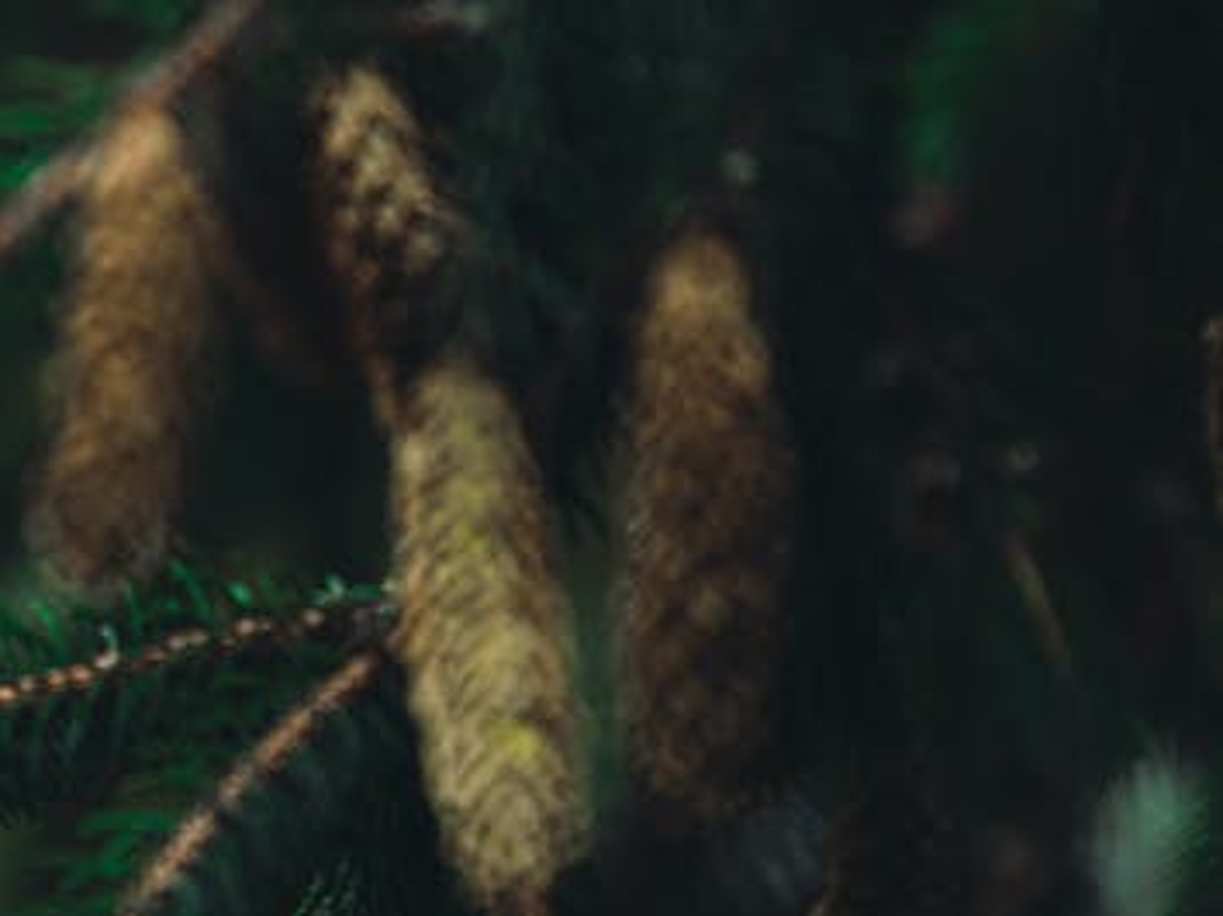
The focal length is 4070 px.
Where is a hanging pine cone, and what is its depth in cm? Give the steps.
Pixel: (703, 537)
Endpoints: (703, 226), (703, 814)
Apparent span = 814 - 226 = 588 px
Physical span ~ 12.0 cm
Distance from the camera = focal length * physical span / apparent span = 4070 * 12.0 / 588 = 83.1 cm
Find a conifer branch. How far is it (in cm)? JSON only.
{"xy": [1, 696], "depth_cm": 87.1}
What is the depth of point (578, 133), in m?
0.94
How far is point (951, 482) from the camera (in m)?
0.92
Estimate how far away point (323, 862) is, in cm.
85.9
